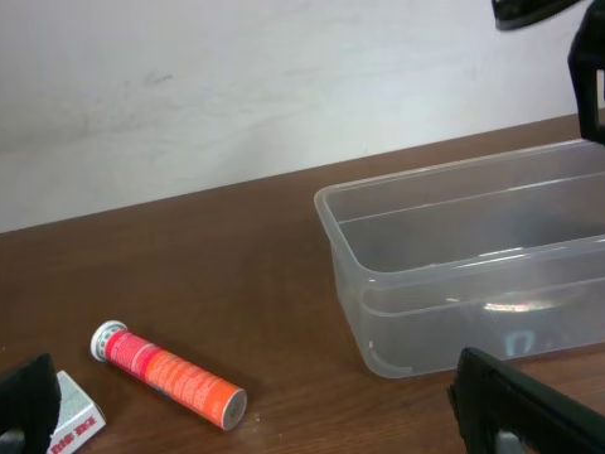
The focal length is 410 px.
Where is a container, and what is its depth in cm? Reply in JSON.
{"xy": [478, 244], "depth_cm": 37.5}
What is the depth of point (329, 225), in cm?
29.1
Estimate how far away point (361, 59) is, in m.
0.573
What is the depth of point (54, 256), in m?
0.519
